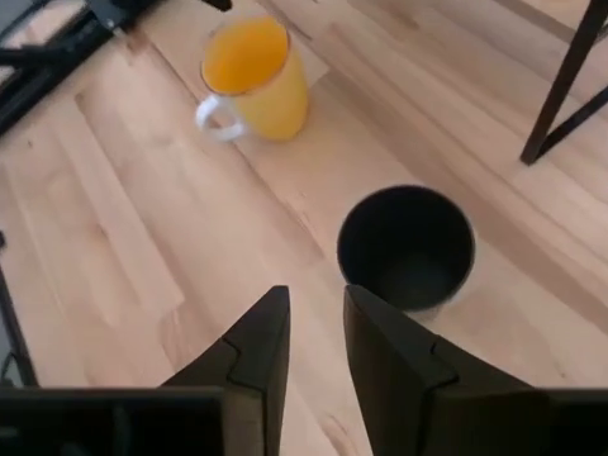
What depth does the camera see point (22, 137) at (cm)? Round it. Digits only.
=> 58
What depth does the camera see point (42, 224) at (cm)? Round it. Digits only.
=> 51
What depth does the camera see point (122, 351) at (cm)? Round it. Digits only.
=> 41
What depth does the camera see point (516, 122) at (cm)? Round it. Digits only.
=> 38
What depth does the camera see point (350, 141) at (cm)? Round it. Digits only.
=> 42
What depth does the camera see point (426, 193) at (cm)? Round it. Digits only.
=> 25
